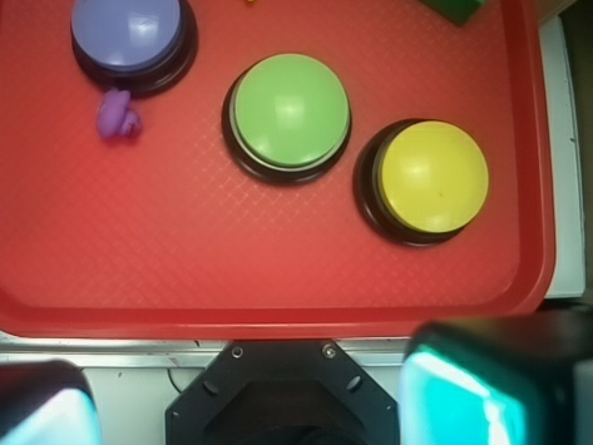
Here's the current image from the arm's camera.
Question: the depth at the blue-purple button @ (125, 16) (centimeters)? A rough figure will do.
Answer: Around 25cm

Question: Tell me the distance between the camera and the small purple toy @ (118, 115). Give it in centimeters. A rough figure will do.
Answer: Around 25cm

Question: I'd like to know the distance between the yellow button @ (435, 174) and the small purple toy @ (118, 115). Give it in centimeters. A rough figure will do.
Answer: Around 20cm

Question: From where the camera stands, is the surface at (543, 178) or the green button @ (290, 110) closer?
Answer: The green button @ (290, 110)

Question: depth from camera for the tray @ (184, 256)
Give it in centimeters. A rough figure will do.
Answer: Around 27cm

